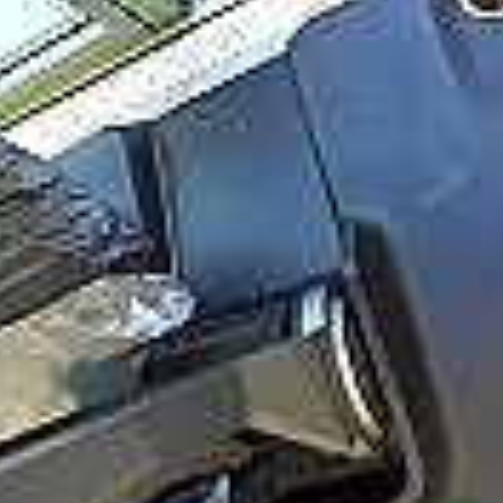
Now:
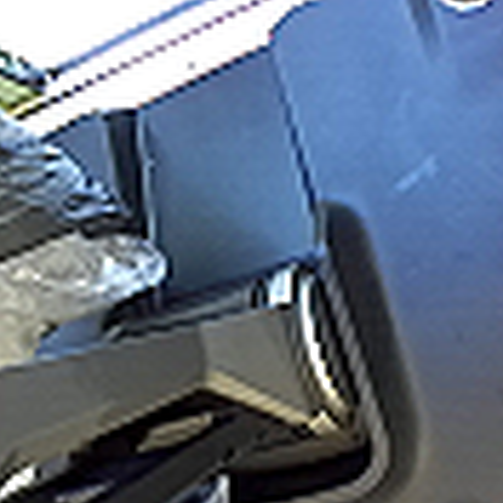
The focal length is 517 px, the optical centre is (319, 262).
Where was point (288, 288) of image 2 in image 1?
[319, 314]
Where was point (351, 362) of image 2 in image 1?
[385, 387]
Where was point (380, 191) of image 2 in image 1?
[406, 207]
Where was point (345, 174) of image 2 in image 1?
[371, 190]
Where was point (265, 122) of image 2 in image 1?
[287, 137]
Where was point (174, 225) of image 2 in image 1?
[196, 243]
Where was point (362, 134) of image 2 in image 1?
[387, 148]
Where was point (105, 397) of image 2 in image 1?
[149, 452]
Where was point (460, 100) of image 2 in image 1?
[487, 111]
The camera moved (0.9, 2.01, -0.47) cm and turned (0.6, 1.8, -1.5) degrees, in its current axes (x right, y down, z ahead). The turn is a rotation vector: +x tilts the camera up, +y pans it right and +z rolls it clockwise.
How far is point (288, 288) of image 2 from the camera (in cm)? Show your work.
Match in image 1: (319, 314)
Lens distortion: small
With the camera's turn undone = (319, 314) rotated by (-0.6, -1.8, 1.5) degrees = (301, 319)
Parallax in y = 319 - 288 = 31 px
Pixels from centre = 319 - 262 = 57 px
Depth = (focal length * move down - pixels from centre * move ahead) / parallax = (517 * 2.01 - 57 * (-0.47)) / 31 = (1039.17 - (-26.79)) / 31 = 1065.96 / 31 = 34.4 cm
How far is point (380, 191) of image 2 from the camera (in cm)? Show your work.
Match in image 1: (406, 207)
Lens distortion: small
With the camera's turn undone = (406, 207) rotated by (-0.6, -1.8, 1.5) degrees = (391, 215)
Parallax in y = 215 - 191 = 24 px
Pixels from centre = 215 - 262 = -47 px
Depth = (focal length * move down - pixels from centre * move ahead) / parallax = (517 * 2.01 - (-47) * (-0.47)) / 24 = (1039.17 - 22.09) / 24 = 1017.08 / 24 = 42.4 cm
